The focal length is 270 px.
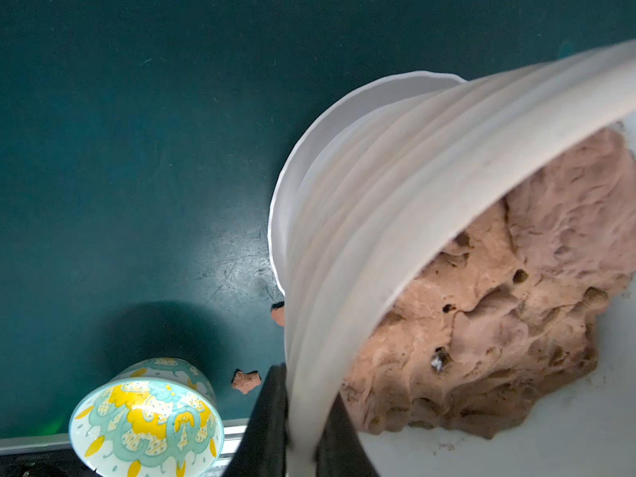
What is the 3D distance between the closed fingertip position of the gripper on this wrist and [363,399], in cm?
5.5

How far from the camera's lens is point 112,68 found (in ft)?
0.55

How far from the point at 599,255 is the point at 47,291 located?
14.44 inches

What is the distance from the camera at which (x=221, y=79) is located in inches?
7.08

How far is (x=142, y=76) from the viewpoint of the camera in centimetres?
17.3

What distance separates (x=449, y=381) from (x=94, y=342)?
303 millimetres

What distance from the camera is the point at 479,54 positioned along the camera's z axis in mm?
197

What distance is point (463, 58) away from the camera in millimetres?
196

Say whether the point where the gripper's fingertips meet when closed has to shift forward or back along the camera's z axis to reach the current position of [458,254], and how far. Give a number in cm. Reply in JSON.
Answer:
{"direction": "forward", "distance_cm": 2.0}

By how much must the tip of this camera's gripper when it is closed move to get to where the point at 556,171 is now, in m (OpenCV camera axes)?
(0.088, -0.070, 0.001)

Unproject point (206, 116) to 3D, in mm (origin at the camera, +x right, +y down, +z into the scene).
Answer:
(-81, -83, 187)

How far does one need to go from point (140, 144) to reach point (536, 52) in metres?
0.30

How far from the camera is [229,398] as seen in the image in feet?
0.98

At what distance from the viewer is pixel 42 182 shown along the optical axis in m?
0.19

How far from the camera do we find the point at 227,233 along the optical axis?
0.22m

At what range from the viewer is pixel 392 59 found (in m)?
0.19

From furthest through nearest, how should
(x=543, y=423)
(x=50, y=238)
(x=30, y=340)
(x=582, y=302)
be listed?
(x=30, y=340) > (x=50, y=238) > (x=543, y=423) > (x=582, y=302)

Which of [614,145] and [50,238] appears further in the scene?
[50,238]

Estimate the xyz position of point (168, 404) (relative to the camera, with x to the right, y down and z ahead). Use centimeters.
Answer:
(-16.0, 16.5, 28.0)

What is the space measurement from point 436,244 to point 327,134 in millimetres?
165

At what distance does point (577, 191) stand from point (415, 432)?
136 mm

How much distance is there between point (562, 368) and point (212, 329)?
0.26 metres

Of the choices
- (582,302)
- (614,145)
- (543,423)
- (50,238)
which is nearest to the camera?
(614,145)

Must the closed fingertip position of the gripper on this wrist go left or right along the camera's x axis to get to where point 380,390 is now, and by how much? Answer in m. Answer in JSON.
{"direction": "right", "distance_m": 0.037}

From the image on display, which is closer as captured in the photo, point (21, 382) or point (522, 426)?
point (522, 426)

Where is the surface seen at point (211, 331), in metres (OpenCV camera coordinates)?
(-0.106, 0.085, 0.259)
